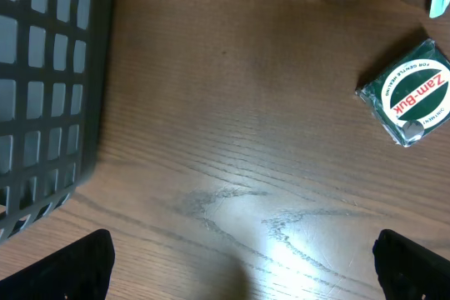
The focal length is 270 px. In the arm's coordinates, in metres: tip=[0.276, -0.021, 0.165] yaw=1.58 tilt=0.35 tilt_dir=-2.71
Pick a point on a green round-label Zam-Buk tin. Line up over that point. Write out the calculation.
Green round-label Zam-Buk tin: pixel (419, 92)
Where the gripper would land: (266, 160)
Error right in the image ≈ 0.122 m
Error up in the image ≈ 0.064 m
Image right, in the arm's axes = (cos(yaw), sin(yaw)) = (cos(1.58), sin(1.58)) = (-0.009, 1.000)
Image up, in the arm's axes = (-sin(yaw), cos(yaw)) = (-1.000, -0.009)
Move = error right · image right + error up · image up = 0.122 · (-0.009, 1.000) + 0.064 · (-1.000, -0.009) = (-0.065, 0.121) m
New position = tip + move = (0.276, -0.021) + (-0.065, 0.121) = (0.211, 0.100) m
Length of the move = √((-0.065)² + 0.121²) = 0.137 m
Already lined up (within 0.02 m)? 0.137 ≥ 0.02, so no
